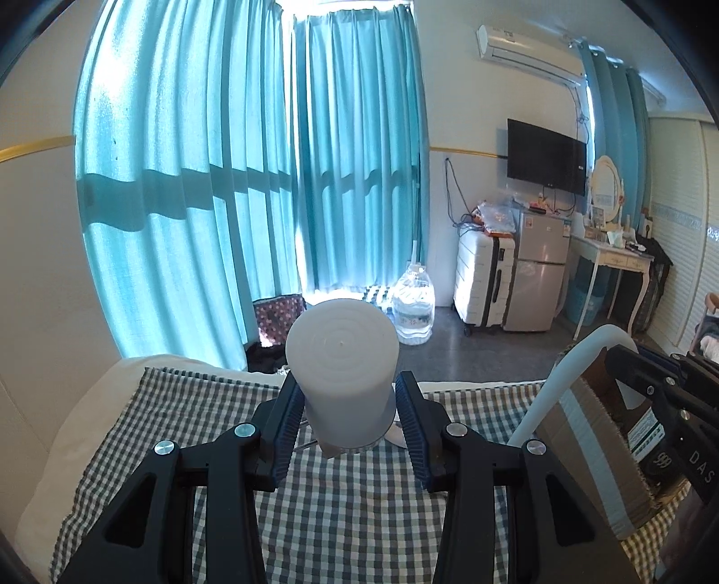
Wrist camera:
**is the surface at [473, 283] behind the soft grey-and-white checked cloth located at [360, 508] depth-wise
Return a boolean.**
true

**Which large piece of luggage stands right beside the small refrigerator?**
A white suitcase stands next to the small refrigerator.

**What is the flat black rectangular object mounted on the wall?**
It is a television.

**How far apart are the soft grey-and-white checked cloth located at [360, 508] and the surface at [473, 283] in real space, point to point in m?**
approximately 1.48 m

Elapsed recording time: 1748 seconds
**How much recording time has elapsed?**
The elapsed recording time is 1748 seconds.

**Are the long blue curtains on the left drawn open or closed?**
The long blue curtains are drawn closed.

